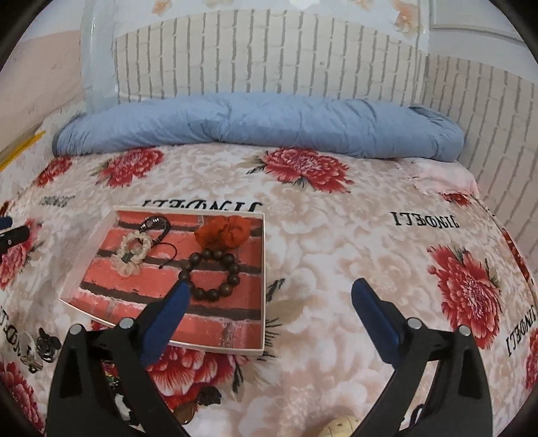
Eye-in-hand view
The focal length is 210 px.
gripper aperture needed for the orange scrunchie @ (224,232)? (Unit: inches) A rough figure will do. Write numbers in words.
Two inches

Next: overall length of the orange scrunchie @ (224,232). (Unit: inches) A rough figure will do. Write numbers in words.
Four inches

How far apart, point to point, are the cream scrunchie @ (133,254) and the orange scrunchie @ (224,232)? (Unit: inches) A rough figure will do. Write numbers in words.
Six inches

